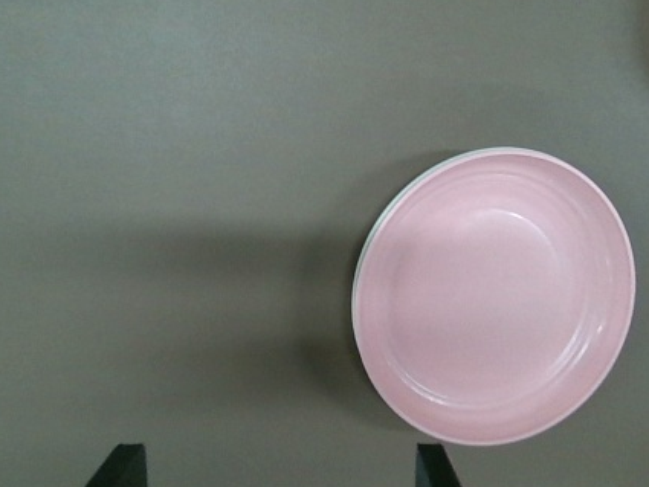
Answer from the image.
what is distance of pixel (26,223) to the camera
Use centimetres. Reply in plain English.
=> Pixel (26,223) sits about 35.5 cm away.
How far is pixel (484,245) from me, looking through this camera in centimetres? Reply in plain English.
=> It's roughly 40.2 cm from the lens.
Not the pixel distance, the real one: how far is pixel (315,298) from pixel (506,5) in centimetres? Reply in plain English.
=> Around 22.8 cm, point to point.
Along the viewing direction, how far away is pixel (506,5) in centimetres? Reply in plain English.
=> I'd say 38.3 cm.
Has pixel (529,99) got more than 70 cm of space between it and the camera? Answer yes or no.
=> no
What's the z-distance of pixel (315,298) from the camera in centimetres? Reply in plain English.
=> The camera is 39.6 cm from pixel (315,298).
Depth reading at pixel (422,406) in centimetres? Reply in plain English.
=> It's 40.4 cm away.
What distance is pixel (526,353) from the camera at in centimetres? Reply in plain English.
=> It's roughly 42.1 cm from the lens.
